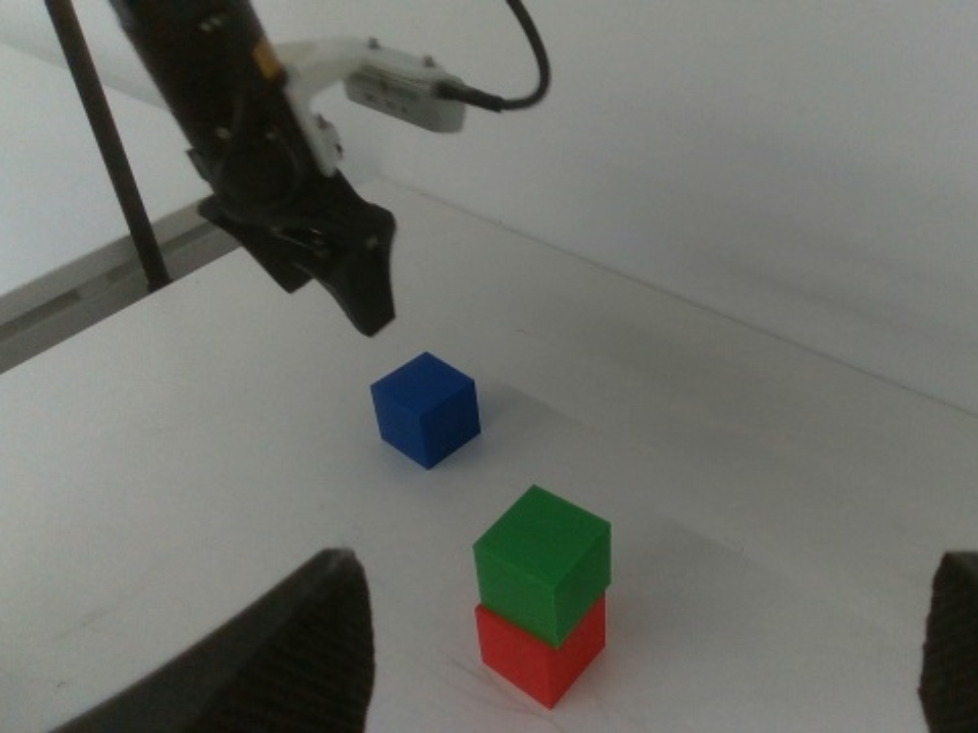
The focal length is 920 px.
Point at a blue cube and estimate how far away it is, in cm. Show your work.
Position in the image: (426, 396)
Edge pixels: (401, 366), (454, 451)
Size in pixels = √((454 − 401)² + (451 − 366)²) = 100 px
Physical size ≈ 6.9 cm
Distance from the camera = focal length × physical size ÷ size in pixels = 920 × 6.9 ÷ 100 = 63.5 cm
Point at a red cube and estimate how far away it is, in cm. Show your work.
Position in the image: (538, 668)
Edge pixels: (484, 658), (600, 650)
Size in pixels = √((600 − 484)² + (658 − 650)²) = 116 px
Physical size ≈ 6.4 cm
Distance from the camera = focal length × physical size ÷ size in pixels = 920 × 6.4 ÷ 116 = 50.8 cm
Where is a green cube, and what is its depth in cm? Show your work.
Position in the image: (545, 548)
Edge pixels: (508, 620), (575, 506)
Size in pixels = √((575 − 508)² + (620 − 506)²) = 132 px
Physical size ≈ 6.9 cm
Distance from the camera = focal length × physical size ÷ size in pixels = 920 × 6.9 ÷ 132 = 48.1 cm
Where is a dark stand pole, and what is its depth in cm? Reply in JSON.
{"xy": [90, 108], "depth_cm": 72.4}
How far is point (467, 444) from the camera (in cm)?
65.1
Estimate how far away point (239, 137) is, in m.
0.433
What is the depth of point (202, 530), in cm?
59.6
